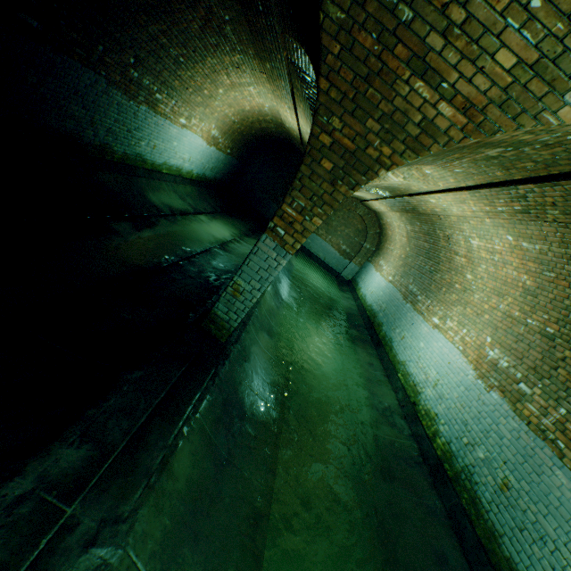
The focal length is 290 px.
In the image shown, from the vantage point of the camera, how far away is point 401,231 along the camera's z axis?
12.9 metres

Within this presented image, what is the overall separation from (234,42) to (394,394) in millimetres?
9198

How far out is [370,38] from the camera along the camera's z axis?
2.35 meters

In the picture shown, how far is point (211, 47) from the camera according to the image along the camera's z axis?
6645 millimetres

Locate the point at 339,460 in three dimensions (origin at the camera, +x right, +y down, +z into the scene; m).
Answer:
(0.88, 2.87, 4.67)

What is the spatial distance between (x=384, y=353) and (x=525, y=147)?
23.7 ft

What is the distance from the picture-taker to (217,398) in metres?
3.52

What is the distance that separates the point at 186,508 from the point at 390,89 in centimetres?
405

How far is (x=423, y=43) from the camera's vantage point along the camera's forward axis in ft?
7.22

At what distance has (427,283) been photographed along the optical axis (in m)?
9.57

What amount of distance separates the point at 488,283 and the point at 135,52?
9.06 metres

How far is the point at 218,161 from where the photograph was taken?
13469 mm

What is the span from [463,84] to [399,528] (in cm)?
536

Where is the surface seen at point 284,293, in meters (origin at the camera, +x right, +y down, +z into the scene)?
(-0.04, 0.27, 9.23)

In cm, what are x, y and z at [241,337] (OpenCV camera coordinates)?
(-75, 89, 488)

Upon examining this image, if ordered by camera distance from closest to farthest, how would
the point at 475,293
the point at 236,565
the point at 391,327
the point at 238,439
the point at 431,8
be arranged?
the point at 431,8
the point at 236,565
the point at 238,439
the point at 475,293
the point at 391,327

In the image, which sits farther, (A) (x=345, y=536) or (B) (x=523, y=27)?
(A) (x=345, y=536)

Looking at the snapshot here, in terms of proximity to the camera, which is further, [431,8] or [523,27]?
[431,8]

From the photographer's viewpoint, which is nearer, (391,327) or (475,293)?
(475,293)

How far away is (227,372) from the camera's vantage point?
3980 millimetres

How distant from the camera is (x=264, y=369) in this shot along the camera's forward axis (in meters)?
5.09

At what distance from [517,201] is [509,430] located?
11.9 ft

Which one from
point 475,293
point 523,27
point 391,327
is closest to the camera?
point 523,27
